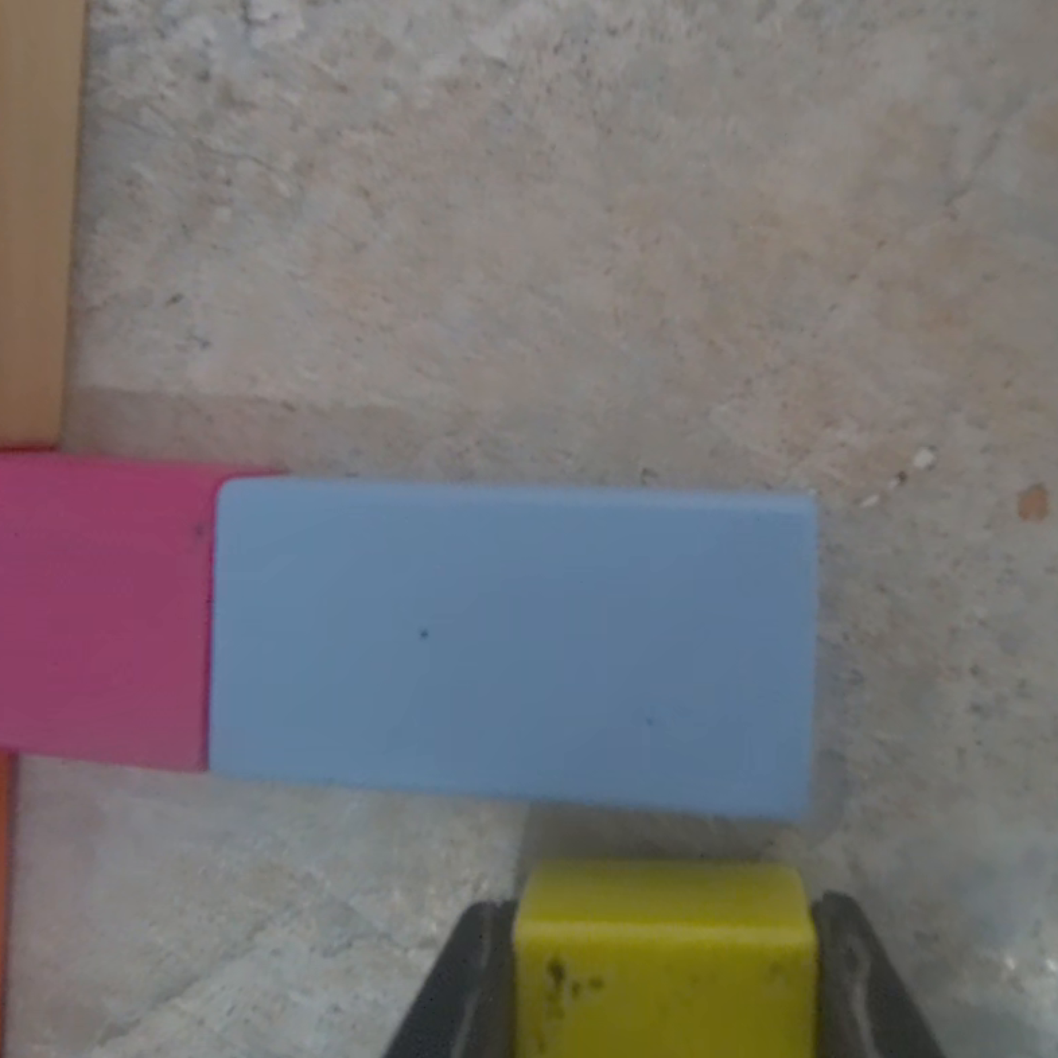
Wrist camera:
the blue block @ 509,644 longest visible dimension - 6.0 centimeters
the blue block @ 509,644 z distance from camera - 8.8 centimeters
